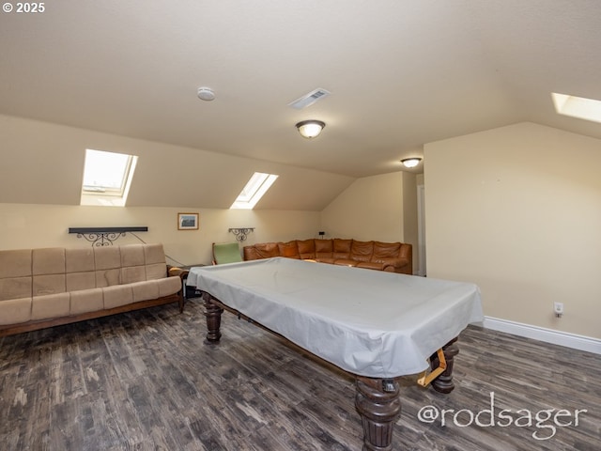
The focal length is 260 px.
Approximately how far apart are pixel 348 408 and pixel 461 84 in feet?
8.76

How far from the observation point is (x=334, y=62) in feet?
5.90

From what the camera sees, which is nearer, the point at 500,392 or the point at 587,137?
the point at 500,392

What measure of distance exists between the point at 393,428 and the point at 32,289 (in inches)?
175

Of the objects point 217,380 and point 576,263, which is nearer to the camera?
point 217,380

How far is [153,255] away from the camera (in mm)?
4320

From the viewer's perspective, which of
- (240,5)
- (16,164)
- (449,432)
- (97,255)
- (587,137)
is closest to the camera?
(240,5)

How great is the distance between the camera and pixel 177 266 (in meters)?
4.89

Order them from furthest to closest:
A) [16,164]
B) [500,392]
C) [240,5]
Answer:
[16,164], [500,392], [240,5]

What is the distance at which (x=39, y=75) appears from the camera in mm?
1918

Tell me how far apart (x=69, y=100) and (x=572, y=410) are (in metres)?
4.73

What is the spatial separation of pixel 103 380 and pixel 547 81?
13.8 ft

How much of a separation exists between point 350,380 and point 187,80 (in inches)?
111

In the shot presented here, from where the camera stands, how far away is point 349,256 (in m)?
6.25

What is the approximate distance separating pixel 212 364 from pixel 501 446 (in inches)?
89.0

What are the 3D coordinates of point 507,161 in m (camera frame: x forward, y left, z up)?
(3.13, -2.51, 0.78)

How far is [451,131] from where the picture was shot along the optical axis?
327 centimetres

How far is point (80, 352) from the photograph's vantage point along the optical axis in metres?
2.77

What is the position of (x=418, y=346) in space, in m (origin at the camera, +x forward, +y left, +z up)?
(1.24, -0.57, -0.58)

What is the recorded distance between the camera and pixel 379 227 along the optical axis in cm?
617

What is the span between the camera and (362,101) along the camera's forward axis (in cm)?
243

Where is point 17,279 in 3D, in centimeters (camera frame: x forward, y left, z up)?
(327, 358, -68)
